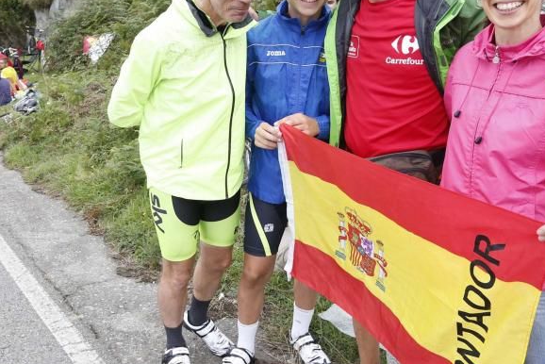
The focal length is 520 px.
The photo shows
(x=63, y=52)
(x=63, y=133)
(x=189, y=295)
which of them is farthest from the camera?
(x=63, y=52)

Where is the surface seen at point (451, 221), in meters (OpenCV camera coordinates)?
(0.69, 0.15, 2.16)

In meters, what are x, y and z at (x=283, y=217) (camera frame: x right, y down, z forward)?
(0.05, 0.21, 3.13)

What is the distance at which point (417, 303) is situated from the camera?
7.94 ft

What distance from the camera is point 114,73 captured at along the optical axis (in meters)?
10.7

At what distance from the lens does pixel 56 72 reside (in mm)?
13829

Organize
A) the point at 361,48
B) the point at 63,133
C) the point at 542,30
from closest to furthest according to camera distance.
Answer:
the point at 542,30 → the point at 361,48 → the point at 63,133

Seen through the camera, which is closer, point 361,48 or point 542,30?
point 542,30

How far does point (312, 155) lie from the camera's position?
2.76 metres

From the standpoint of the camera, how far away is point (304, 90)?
9.30ft

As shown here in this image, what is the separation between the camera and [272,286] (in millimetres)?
4199

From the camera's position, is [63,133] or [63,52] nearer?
[63,133]

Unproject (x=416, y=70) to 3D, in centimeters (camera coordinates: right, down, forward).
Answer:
(64, -51, 244)

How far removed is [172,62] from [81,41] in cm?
1239

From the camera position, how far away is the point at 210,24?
9.03 ft

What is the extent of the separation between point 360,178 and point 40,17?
21.4 metres

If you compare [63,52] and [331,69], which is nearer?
[331,69]

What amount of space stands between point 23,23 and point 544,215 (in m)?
24.1

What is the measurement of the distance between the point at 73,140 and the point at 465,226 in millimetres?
7278

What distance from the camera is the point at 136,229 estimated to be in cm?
517

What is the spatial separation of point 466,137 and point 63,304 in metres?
3.27

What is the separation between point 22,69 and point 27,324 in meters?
14.4

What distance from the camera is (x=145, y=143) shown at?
2.98m
